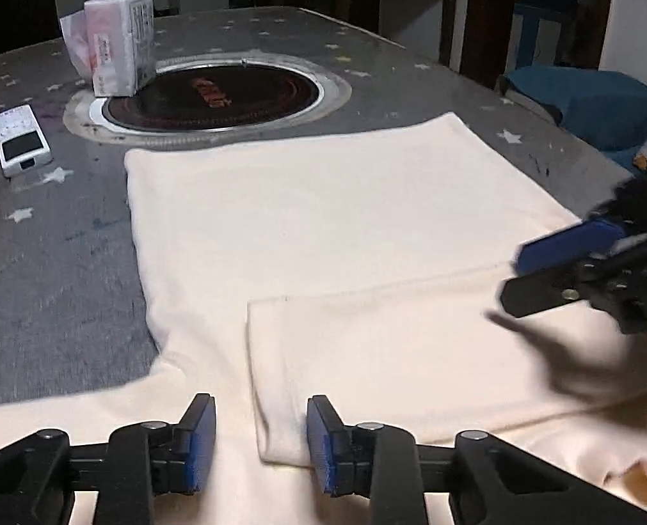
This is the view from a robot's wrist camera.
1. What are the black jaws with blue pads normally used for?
Gripping and holding things
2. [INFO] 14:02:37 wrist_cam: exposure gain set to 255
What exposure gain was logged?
The logged exposure gain was 255.
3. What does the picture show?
Black robot grippers with blue pads are around a partly folded cream cloth on a grey surface with stars, with a round black disc and a few small items behind it.
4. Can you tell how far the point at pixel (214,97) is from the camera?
~481 millimeters
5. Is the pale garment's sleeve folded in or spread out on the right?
Folded in
